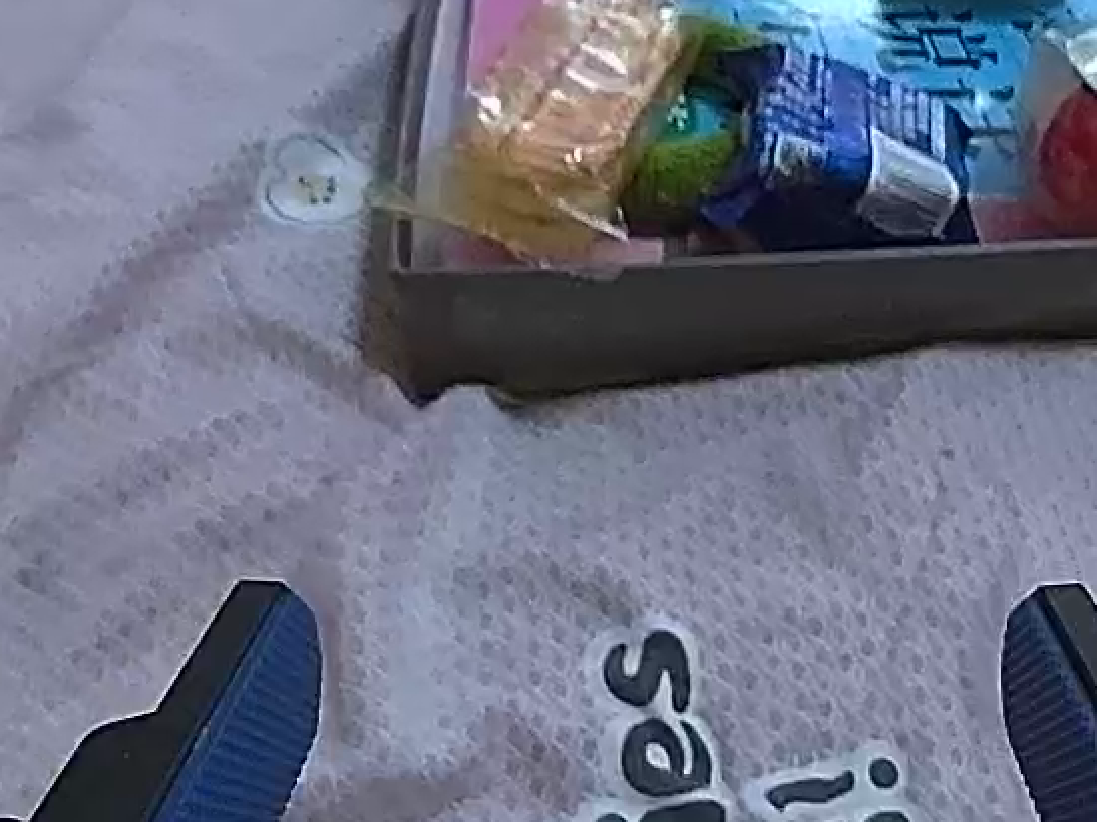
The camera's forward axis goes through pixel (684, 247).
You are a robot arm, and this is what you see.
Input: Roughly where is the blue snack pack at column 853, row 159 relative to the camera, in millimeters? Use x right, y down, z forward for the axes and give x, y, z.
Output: (39, -27, 269)
